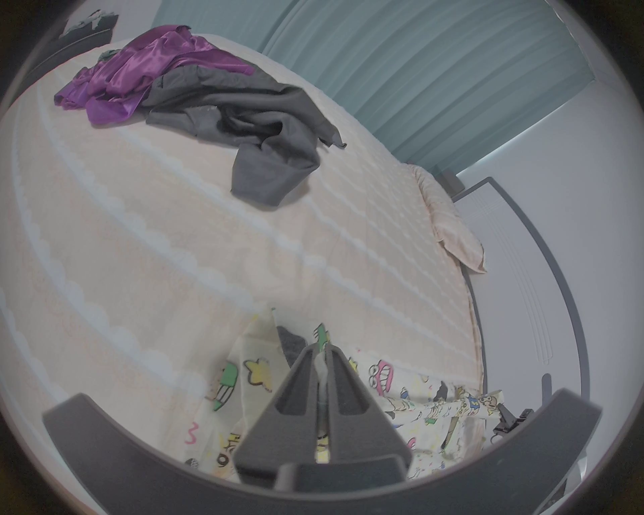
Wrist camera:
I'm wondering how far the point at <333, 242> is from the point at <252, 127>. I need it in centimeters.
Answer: 19.7
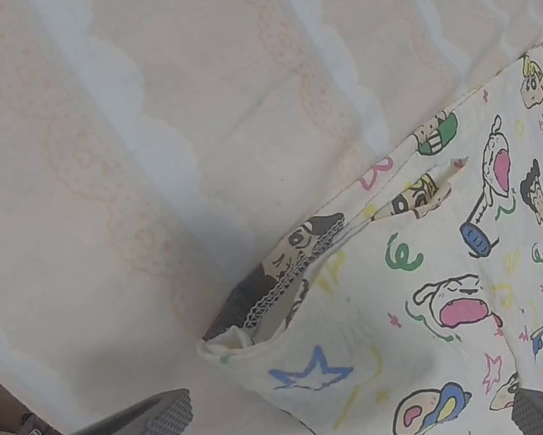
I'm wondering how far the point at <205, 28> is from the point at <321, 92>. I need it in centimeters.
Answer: 4.8
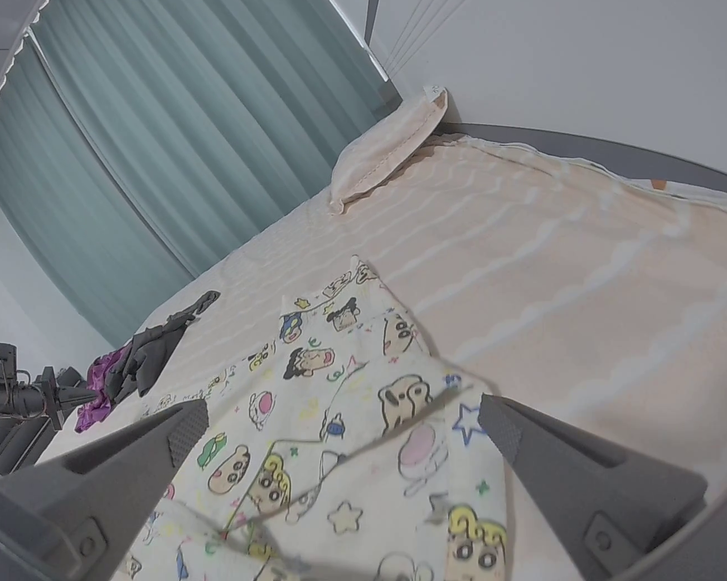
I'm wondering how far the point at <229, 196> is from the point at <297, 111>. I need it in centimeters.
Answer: 65.8
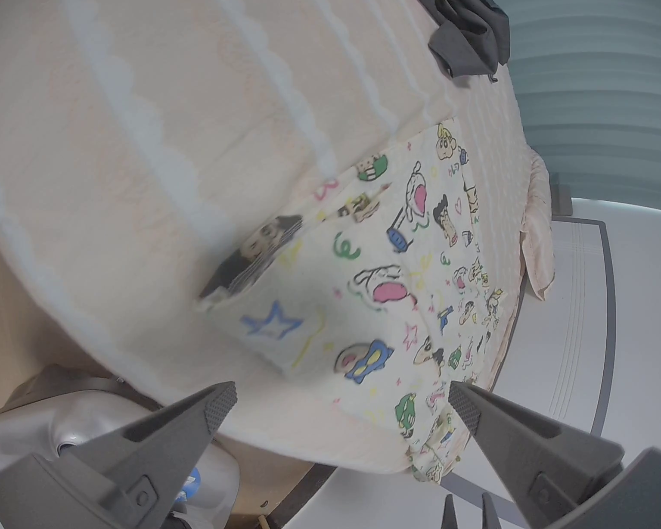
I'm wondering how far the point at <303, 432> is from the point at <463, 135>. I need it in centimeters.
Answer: 39.0
